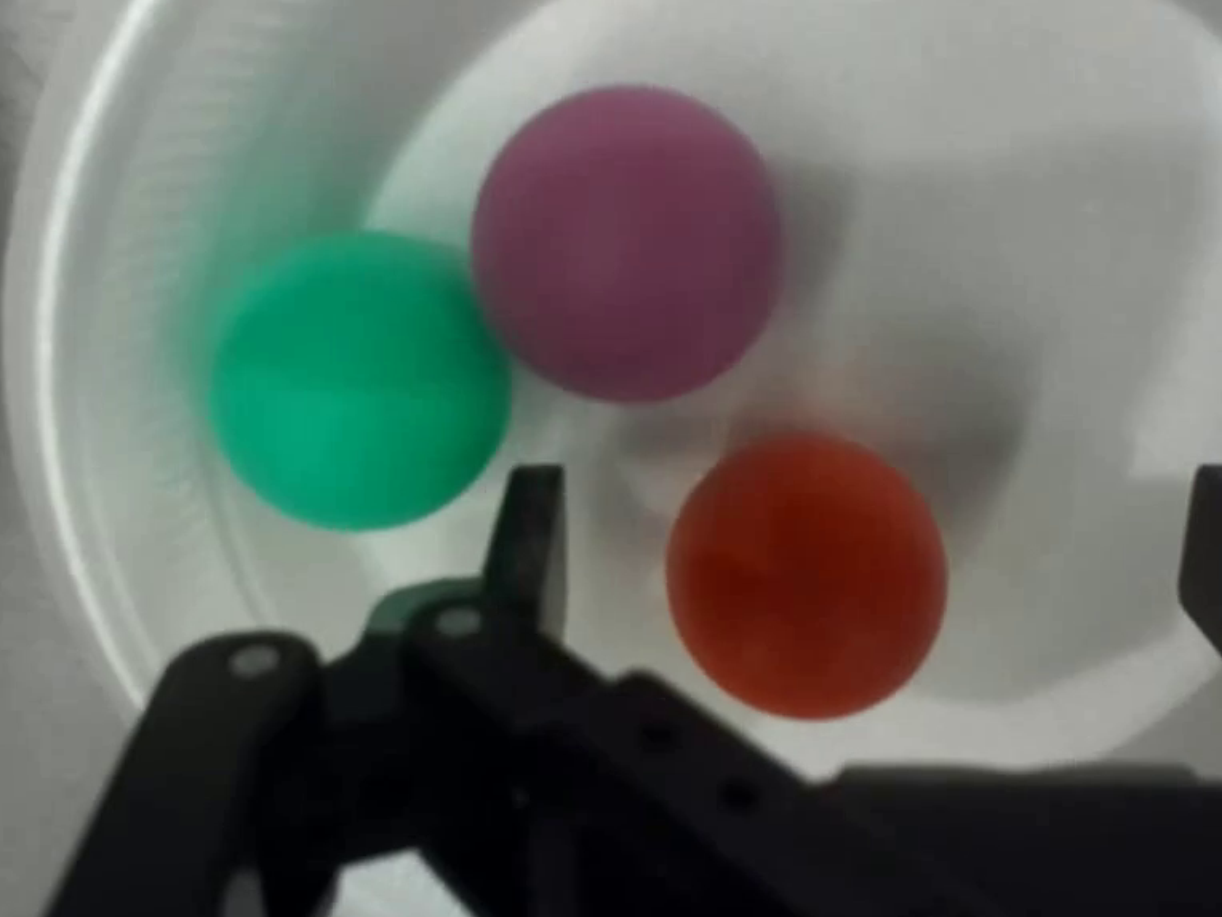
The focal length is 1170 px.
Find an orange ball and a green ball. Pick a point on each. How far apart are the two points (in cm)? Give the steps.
Orange ball: pixel (808, 576), depth: about 16.7 cm
Green ball: pixel (363, 381), depth: about 15.4 cm
Difference in the image plane: about 6.6 cm
Depth difference = 16.7 - 15.4 = 1.3 cm
Total distance = sqrt(difference in the image plane^2 + depth difference^2) = sqrt(6.6^2 + 1.3^2) = 6.7 cm
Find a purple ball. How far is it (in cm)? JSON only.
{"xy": [626, 242], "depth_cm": 14.0}
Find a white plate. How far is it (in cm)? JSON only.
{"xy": [74, 258], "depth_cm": 15.9}
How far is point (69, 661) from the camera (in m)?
0.211
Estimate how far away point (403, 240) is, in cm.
16.8
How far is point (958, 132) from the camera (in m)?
0.169
